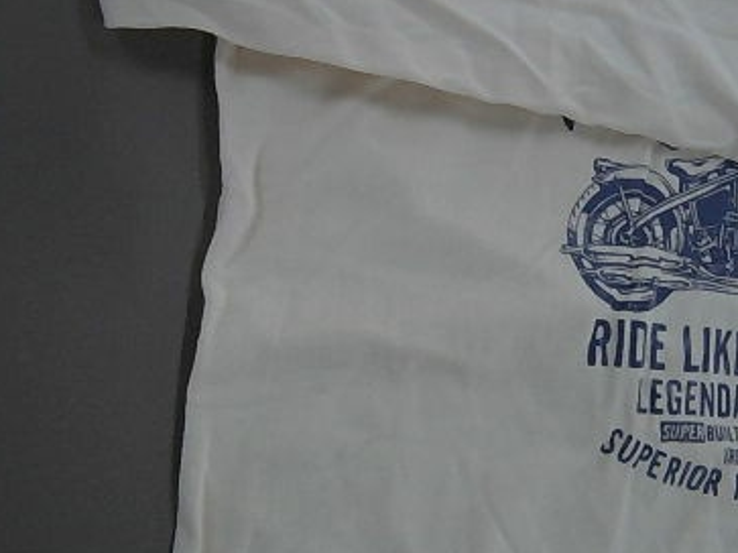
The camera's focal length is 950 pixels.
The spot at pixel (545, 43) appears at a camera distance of 33.3 cm.
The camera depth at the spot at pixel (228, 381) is 29.9 cm.
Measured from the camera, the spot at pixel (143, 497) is 29.2 cm away.
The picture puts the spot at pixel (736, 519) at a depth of 34.9 cm.
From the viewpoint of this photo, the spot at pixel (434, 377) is 31.8 cm away.
